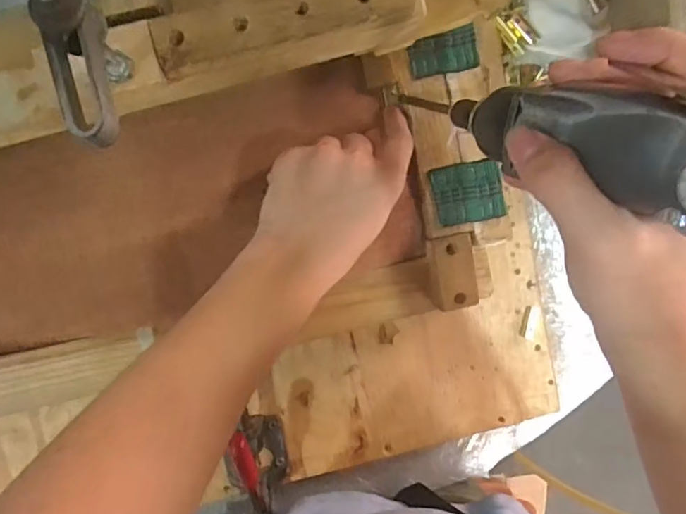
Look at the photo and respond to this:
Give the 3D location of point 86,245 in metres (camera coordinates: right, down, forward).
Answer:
(-0.190, -0.009, 0.406)

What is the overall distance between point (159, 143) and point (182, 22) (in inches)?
3.83

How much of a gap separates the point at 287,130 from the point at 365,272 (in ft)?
0.422

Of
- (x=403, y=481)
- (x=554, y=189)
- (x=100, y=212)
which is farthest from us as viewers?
(x=403, y=481)

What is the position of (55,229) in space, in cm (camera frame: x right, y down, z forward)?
(-21.2, -2.0, 40.4)

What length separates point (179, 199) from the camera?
40.0 centimetres

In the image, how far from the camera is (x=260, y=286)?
325mm

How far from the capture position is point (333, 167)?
35.3cm

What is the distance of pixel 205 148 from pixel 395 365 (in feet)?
0.820

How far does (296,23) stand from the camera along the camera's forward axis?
1.075 feet

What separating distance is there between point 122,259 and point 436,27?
0.930ft

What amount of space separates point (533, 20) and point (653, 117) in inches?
11.63

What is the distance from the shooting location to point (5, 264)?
1.342 feet

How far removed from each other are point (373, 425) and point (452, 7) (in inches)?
13.83

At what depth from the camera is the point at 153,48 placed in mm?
324

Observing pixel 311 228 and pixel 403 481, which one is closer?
pixel 311 228

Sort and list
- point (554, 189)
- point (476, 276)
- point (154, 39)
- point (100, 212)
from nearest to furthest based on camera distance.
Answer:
point (554, 189)
point (154, 39)
point (100, 212)
point (476, 276)

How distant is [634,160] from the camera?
0.233 meters

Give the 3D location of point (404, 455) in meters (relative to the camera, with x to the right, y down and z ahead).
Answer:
(0.059, 0.191, 0.534)

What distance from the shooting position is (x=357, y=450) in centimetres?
50.5

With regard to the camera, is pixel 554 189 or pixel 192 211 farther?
pixel 192 211

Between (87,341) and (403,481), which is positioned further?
(403,481)

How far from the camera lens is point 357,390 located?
0.500 m
